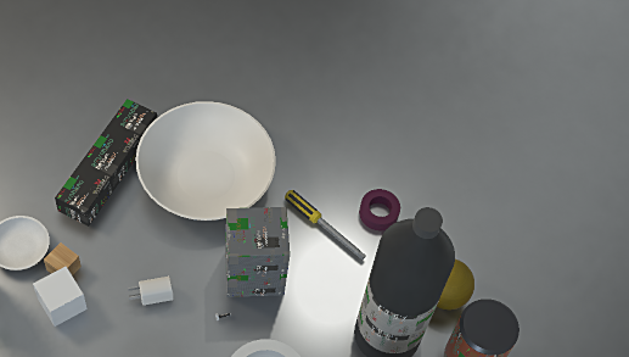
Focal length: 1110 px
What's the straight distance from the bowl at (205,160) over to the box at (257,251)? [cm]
around 24 cm
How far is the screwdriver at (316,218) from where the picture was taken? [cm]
around 151 cm
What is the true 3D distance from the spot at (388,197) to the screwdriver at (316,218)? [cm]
around 11 cm
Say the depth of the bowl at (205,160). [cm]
around 156 cm
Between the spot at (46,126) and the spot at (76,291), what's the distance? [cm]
around 29 cm
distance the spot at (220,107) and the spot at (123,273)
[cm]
around 27 cm
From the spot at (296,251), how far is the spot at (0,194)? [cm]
around 41 cm
